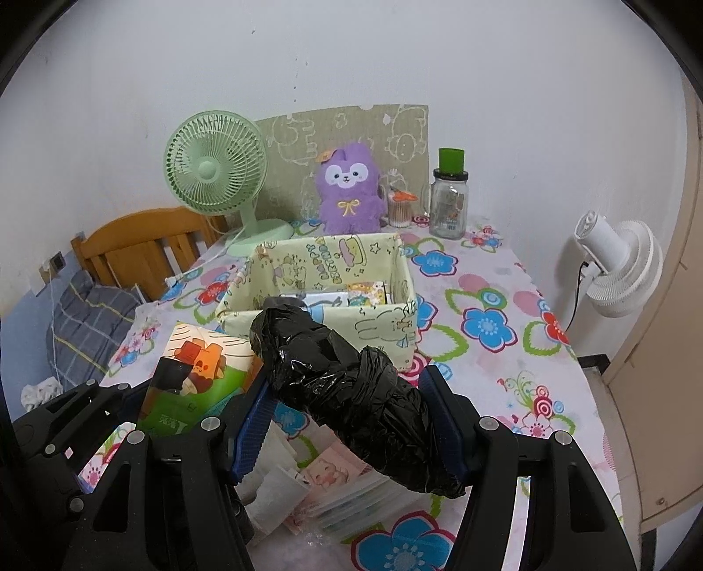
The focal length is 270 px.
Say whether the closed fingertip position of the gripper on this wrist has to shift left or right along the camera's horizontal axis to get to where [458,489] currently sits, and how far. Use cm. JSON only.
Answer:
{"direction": "right", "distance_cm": 4.1}

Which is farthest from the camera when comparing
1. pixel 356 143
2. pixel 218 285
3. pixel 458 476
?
pixel 356 143

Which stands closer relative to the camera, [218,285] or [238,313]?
[238,313]

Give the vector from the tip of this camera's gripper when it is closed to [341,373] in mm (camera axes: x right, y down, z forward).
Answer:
(-4, -10, -33)

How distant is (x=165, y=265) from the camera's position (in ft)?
2.629

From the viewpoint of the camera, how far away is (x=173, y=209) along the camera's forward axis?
25.71 inches

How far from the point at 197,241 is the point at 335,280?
23.90 inches

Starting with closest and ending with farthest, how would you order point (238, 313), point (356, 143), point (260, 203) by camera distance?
point (238, 313) → point (356, 143) → point (260, 203)

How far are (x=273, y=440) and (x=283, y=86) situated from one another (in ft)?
2.233

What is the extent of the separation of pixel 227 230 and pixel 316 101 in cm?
43.9

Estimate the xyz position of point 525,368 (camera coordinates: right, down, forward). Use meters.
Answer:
(0.209, 0.080, 0.265)

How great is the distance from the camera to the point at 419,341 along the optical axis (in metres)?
0.321

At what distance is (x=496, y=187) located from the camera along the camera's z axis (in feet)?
1.849

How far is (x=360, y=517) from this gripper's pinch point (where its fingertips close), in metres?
0.143

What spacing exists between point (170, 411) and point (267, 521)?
0.463ft

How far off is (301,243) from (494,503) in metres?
0.348

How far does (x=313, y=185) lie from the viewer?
0.628 m

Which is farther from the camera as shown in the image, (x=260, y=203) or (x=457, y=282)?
(x=260, y=203)

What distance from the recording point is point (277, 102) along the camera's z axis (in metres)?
0.497

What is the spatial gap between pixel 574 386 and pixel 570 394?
1.5 centimetres

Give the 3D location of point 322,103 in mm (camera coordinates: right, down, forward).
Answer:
(-62, -449, 496)

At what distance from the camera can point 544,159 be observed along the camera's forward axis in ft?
1.594

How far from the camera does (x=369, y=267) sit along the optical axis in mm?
366

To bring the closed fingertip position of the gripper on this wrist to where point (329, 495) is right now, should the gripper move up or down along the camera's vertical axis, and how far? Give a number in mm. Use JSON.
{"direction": "down", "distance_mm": 123}

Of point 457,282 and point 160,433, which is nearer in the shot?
point 160,433

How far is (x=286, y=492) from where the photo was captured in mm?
172

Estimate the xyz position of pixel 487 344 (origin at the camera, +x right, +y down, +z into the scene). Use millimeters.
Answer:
(173, 54, 303)
